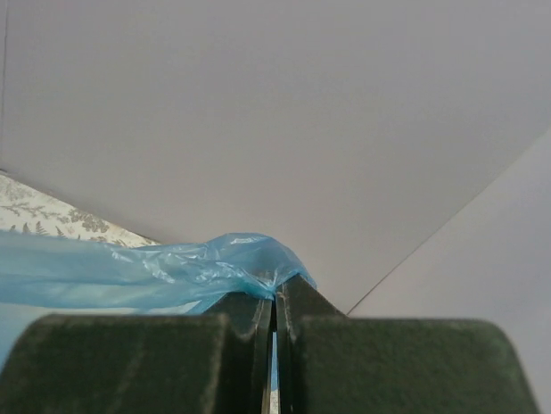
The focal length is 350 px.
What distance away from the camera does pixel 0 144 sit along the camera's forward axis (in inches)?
25.88

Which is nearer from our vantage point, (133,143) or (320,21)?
(320,21)

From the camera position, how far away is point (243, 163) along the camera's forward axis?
627 millimetres

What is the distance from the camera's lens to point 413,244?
688 millimetres

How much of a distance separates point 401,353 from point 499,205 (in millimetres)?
626

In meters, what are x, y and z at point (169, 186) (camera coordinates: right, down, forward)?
(-0.203, -0.038, 0.673)

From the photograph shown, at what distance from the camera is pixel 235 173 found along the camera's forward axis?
0.64 metres

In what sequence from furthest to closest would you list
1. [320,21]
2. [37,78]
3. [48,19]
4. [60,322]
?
[37,78], [48,19], [320,21], [60,322]

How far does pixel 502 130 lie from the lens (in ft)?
1.76

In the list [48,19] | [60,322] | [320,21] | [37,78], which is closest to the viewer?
[60,322]

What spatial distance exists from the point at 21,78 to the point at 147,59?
0.739 ft

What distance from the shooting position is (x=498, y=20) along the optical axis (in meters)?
0.46

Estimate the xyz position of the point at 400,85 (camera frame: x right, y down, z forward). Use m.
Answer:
(0.186, -0.181, 0.519)

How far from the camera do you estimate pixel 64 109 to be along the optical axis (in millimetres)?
601

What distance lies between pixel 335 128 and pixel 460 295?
0.33m

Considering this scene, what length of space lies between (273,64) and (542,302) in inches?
18.86

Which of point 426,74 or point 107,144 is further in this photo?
point 107,144

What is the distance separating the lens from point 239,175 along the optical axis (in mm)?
642

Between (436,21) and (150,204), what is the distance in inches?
22.80

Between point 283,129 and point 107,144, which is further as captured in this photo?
point 107,144

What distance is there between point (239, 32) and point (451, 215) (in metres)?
0.48

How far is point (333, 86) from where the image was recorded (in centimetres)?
53.1

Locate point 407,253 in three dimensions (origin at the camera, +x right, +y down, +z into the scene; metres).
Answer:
(0.268, 0.095, 0.704)
